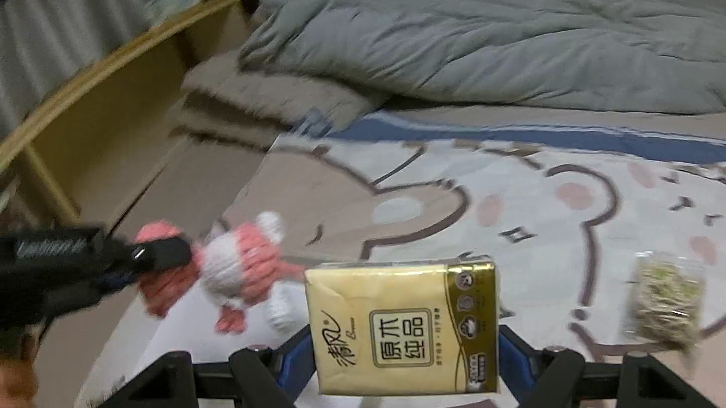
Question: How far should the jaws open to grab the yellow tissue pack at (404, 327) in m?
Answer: I'd say 0.062 meters.

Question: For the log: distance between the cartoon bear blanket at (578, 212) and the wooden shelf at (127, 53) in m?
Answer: 0.879 meters or so.

